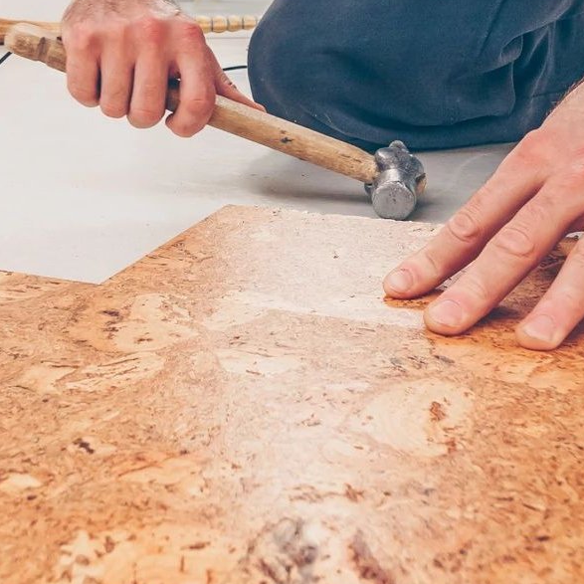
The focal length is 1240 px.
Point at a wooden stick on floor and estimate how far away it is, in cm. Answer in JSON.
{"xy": [6, 25], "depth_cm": 154.3}
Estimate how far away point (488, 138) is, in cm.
96.9
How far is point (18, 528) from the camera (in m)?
0.478
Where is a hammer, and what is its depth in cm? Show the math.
Pixel: (281, 136)
Edge pixels: (7, 34), (420, 190)
Size in pixels = sqrt((420 - 7)**2 + (190 - 34)**2) = 441 px
Real size ~ 27.8 cm
Depth = focal length * real size / size in pixels = 1240 * 27.8 / 441 = 78.2 cm
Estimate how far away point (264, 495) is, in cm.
49.1
